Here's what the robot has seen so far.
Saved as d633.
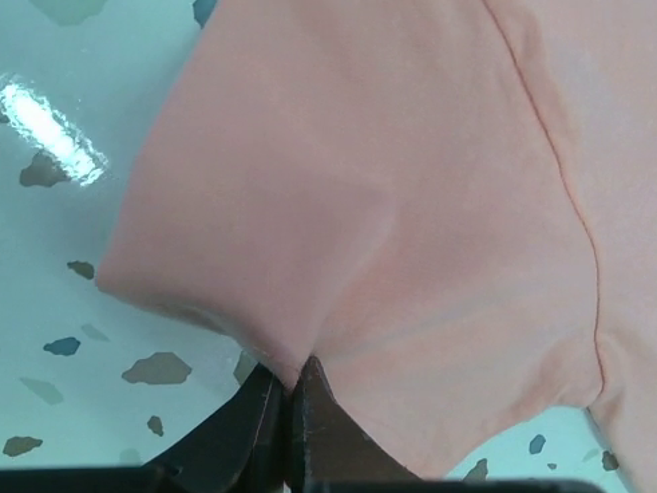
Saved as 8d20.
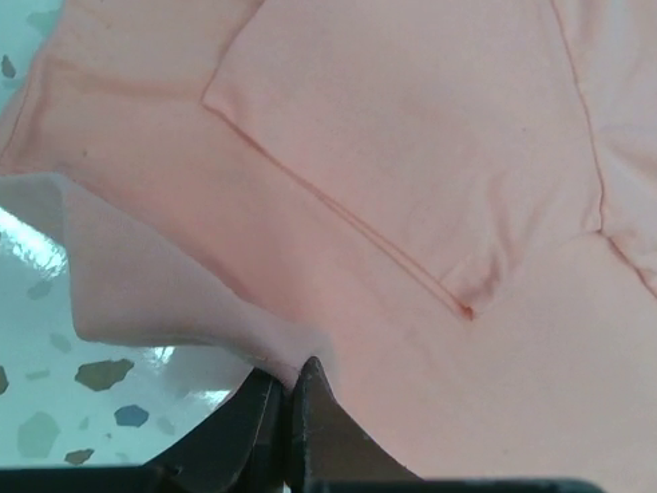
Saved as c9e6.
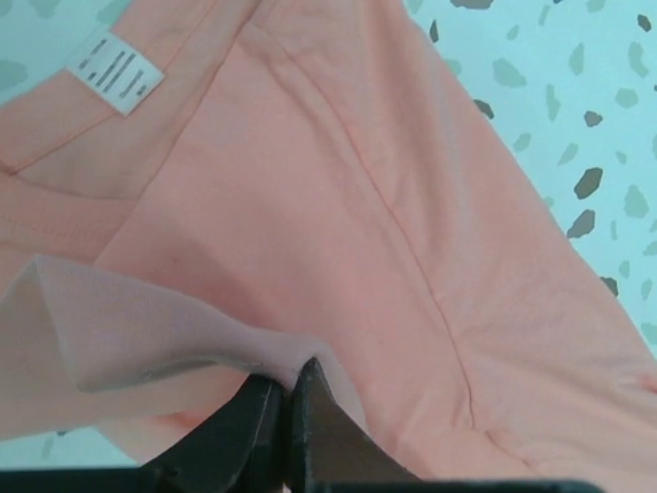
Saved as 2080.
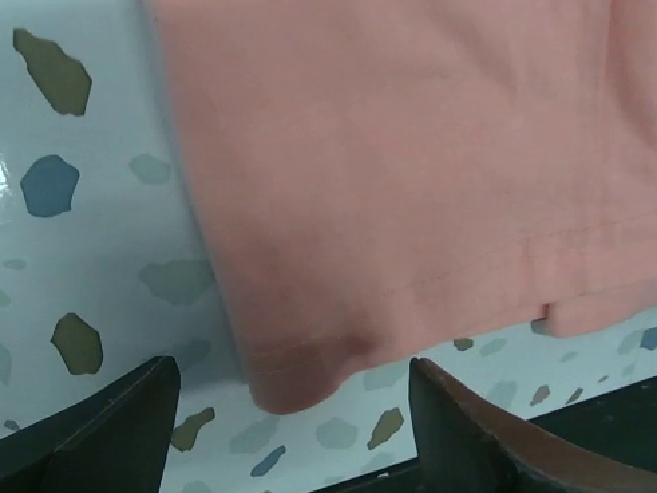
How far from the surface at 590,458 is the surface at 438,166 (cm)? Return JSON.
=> {"result_cm": 9.7}
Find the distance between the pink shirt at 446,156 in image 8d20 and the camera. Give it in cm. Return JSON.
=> {"result_cm": 26.7}
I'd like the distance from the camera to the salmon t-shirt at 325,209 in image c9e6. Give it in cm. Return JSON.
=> {"result_cm": 25.8}
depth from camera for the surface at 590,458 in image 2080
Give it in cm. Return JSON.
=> {"result_cm": 7.7}
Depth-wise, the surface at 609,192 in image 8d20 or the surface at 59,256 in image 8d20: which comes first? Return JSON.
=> {"result": "surface at 59,256 in image 8d20"}
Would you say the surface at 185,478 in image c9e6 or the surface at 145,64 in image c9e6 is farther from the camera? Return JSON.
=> {"result": "surface at 145,64 in image c9e6"}
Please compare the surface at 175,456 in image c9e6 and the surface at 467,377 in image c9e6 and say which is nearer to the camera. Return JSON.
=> {"result": "surface at 175,456 in image c9e6"}
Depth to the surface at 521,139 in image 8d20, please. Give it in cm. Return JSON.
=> {"result_cm": 27.6}
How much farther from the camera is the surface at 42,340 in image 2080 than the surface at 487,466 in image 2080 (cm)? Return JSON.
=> {"result_cm": 5.8}
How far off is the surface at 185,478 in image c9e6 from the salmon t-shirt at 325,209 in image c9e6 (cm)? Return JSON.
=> {"result_cm": 19.8}
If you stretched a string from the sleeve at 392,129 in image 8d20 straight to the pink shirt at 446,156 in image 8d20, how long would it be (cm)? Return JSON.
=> {"result_cm": 3.2}
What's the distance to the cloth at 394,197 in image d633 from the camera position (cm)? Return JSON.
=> {"result_cm": 17.1}
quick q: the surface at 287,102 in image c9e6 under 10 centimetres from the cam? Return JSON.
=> {"result": false}
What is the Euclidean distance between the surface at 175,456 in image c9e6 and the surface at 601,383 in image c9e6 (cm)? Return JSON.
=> {"result_cm": 29.3}
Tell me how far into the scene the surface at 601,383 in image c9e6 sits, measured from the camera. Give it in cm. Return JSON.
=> {"result_cm": 30.1}
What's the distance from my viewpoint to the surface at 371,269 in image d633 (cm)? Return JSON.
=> {"result_cm": 17.4}
